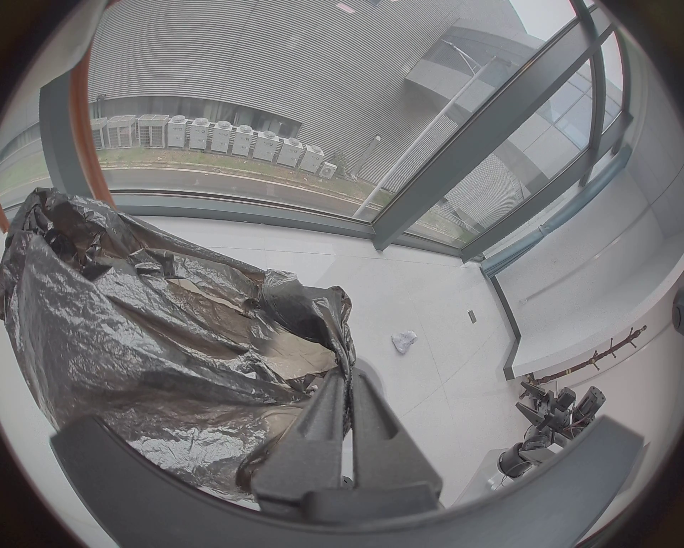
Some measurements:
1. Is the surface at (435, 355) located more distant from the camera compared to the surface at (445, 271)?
No
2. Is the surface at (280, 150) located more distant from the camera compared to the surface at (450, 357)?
No
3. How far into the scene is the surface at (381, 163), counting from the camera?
67.6 centimeters
